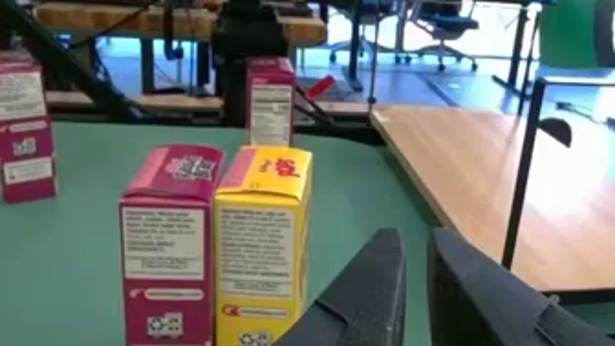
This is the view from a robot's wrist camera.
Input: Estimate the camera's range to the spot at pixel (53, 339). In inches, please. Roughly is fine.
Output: I'd estimate 14 in.
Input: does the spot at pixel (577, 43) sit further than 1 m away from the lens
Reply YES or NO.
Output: YES
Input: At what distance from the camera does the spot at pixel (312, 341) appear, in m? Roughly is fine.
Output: About 0.07 m from the camera.
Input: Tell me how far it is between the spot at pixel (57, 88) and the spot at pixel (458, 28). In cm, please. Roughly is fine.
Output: About 272 cm.
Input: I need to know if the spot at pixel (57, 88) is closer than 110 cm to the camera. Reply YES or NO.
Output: YES
